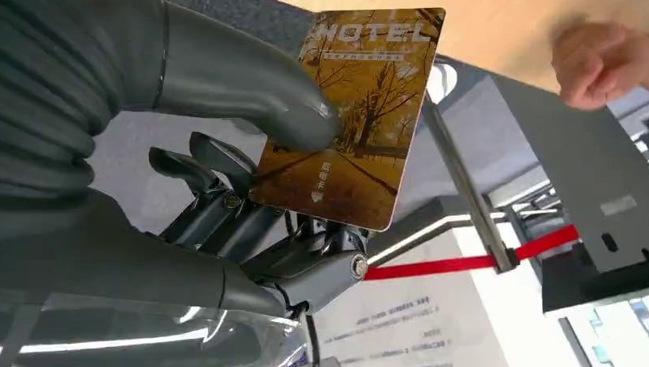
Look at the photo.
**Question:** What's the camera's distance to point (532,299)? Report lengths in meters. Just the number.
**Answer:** 2.55

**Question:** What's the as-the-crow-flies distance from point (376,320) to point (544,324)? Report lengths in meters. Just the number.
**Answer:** 1.22

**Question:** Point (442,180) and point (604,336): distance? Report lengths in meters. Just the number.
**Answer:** 1.93

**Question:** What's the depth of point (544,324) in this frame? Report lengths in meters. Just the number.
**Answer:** 2.48

